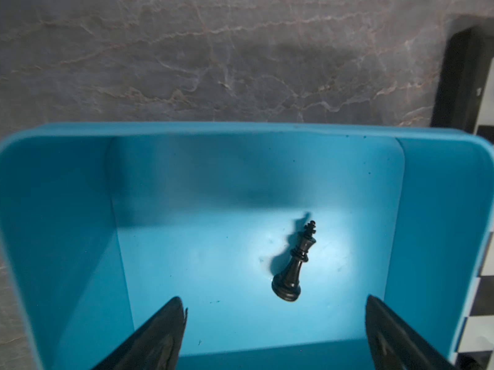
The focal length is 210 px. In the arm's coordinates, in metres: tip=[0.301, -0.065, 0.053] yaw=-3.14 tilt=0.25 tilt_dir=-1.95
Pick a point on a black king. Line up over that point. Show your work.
Black king: at (297, 259)
Spot straight below the gripper: (267, 251)
Gap right in the picture ≈ 0.019 m
Gap up in the picture ≈ 0.000 m
Picture right, in the arm's axes = (cos(yaw), sin(yaw)) = (cos(-3.14), sin(-3.14)) = (-1.000, -0.002)
Picture up, in the arm's axes = (-sin(yaw), cos(yaw)) = (0.002, -1.000)
Move = gap right · picture right + gap up · picture up = 0.019 · (-1.000, -0.002) + 0.000 · (0.002, -1.000) = (-0.019, 0.000) m
Target = tip + move = (0.301, -0.065) + (-0.019, 0.000) = (0.282, -0.065) m
Length of the move = √((-0.019)² + 0.000²) = 0.019 m
Lined up before the move (within 0.02 m)? 0.019 < 0.02, so yes
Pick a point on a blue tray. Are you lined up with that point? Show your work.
Blue tray: at (55, 208)
Spot straight below the gripper: (267, 251)
Gap right in the picture ≈ -0.090 m
Gap up in the picture ≈ 0.044 m
Picture right, in the arm's axes = (cos(yaw), sin(yaw)) = (cos(-3.14), sin(-3.14)) = (-1.000, -0.002)
Picture up, in the arm's axes = (-sin(yaw), cos(yaw)) = (0.002, -1.000)
Move = gap right · picture right + gap up · picture up = -0.090 · (-1.000, -0.002) + 0.044 · (0.002, -1.000) = (0.090, -0.044) m
Target = tip + move = (0.301, -0.065) + (0.090, -0.044) = (0.391, -0.109) m
Length of the move = √(0.090² + (-0.044)²) = 0.100 m
Lined up (within 0.02 m)? 0.100 ≥ 0.02, so no
